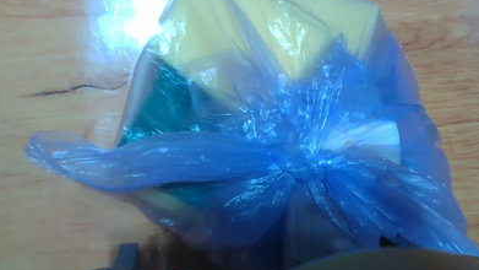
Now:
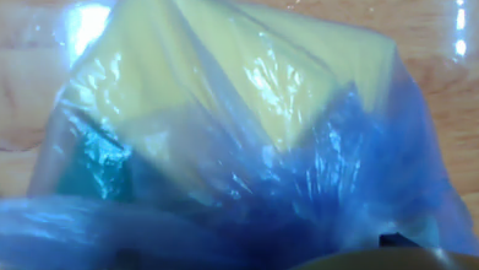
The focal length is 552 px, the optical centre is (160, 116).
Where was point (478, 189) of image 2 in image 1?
[455, 122]
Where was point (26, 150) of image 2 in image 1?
[116, 88]
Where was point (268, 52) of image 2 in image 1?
[285, 14]
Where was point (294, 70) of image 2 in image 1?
[301, 26]
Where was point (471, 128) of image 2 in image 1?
[451, 75]
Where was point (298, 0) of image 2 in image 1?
out of view
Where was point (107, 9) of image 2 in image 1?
out of view
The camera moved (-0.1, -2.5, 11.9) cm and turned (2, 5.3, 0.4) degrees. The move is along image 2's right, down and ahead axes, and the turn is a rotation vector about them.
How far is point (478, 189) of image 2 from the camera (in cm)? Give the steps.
In image 1: (455, 122)
Lens distortion: small
Corrected for the turn = (455, 122) rotated by (-2, -5.3, -0.4) degrees = (393, 139)
Disparity in x = 393 - 478 = -85 px
Pixels from centre = 393 - 160 = 233 px
Depth = (focal length × move right - pixels from centre × move ahead) / disparity = (552 × (-0.1) - 233 × 11.9) / (-85) = (-55.2 - 2772.7) / (-85) = -2827.9 / (-85) = 33.3 cm
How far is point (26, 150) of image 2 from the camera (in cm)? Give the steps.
In image 1: (116, 88)
Lens distortion: small
Corrected for the turn = (116, 88) rotated by (-2, -5.3, -0.4) degrees = (64, 108)
Disparity in y = 108 - 150 = -42 px
Pixels from centre = 108 - 116 = -8 px
Depth = (focal length × move down - pixels from centre × move ahead) / disparity = (552 × (-2.5) - (-8) × 11.9) / (-42) = (-1380 - (-95.2)) / (-42) = -1284.8 / (-42) = 30.6 cm
